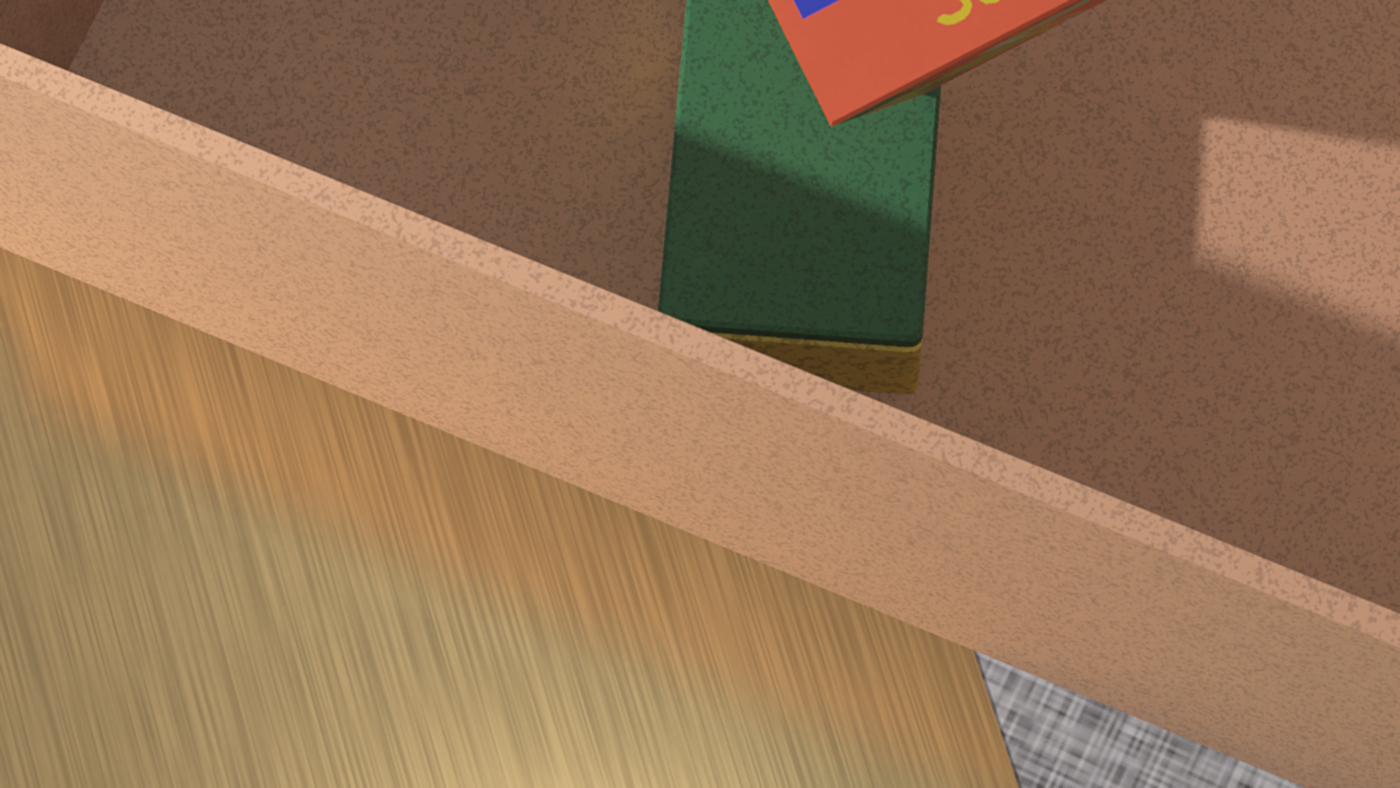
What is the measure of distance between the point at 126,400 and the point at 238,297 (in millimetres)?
48

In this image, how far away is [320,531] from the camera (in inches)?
41.60

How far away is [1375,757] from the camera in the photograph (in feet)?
3.257

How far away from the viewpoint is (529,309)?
3.138 ft

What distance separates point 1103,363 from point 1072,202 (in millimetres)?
39

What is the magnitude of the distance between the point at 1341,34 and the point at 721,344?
0.216m

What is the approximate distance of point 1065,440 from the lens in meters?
1.058

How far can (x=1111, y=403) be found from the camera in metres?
1.060

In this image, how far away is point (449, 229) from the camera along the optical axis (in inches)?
37.43

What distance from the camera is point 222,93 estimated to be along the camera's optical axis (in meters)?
1.087

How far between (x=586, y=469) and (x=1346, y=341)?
0.172m

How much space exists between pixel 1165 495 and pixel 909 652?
0.067m

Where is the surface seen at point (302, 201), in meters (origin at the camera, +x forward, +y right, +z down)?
(0.955, -0.079, -0.038)

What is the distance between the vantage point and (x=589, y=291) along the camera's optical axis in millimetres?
946

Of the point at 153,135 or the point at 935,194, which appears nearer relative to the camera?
the point at 153,135

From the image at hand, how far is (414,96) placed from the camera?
1.086m

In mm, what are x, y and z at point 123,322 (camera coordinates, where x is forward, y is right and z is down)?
(1073, -129, -16)

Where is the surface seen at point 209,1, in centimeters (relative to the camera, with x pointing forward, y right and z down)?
(109.5, -11.2, -9.0)

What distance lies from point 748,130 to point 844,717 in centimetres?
13.0

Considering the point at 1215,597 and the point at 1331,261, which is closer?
the point at 1215,597
